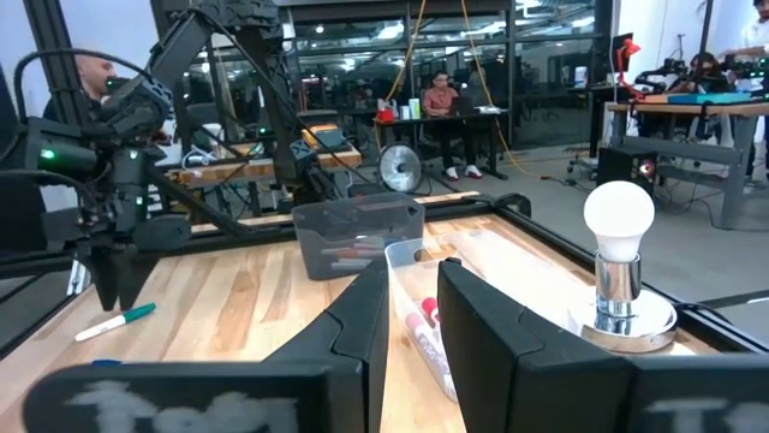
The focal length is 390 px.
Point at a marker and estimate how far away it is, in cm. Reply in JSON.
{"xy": [139, 312], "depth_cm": 50.9}
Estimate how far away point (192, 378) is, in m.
0.034
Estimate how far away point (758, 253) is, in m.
2.376
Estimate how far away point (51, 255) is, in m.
0.706
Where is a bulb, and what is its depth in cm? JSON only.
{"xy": [618, 203], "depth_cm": 35.8}
